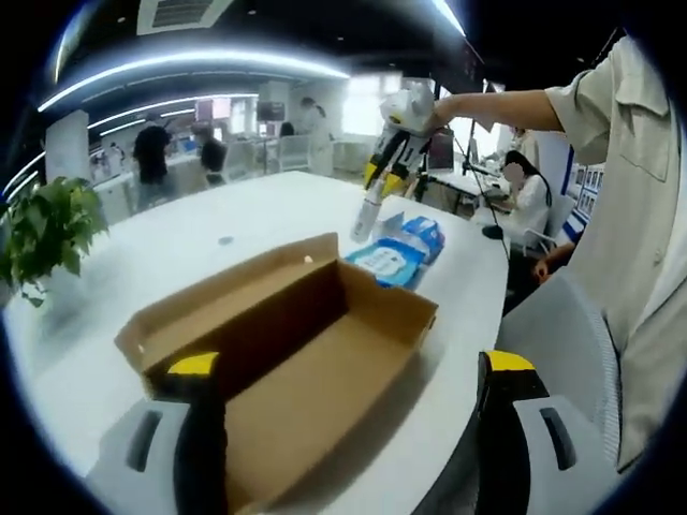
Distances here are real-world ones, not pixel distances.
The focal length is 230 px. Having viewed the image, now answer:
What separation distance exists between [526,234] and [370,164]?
157.0 cm

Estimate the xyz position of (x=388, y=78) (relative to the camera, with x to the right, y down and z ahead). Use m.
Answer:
(0.810, -3.936, 3.894)

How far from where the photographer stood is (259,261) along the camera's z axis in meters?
0.39

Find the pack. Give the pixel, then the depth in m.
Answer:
[392, 258], 0.433 m

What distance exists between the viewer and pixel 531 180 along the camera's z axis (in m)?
1.24

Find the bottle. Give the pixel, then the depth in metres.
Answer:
(365, 220), 0.395 metres

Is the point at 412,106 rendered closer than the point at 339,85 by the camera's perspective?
Yes

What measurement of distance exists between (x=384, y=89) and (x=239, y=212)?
5.06 metres

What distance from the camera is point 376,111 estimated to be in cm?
437.9

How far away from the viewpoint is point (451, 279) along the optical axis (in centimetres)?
44.3

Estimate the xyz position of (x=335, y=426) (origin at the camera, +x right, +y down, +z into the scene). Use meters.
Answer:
(-0.017, 0.182, 0.190)

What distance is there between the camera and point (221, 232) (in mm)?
540

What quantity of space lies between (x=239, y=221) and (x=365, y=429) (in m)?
0.61

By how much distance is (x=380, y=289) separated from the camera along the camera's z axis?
28.6 centimetres

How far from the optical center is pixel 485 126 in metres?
1.46

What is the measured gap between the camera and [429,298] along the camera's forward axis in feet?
1.27

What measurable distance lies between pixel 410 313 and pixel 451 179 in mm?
862

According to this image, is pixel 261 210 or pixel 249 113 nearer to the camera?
pixel 261 210
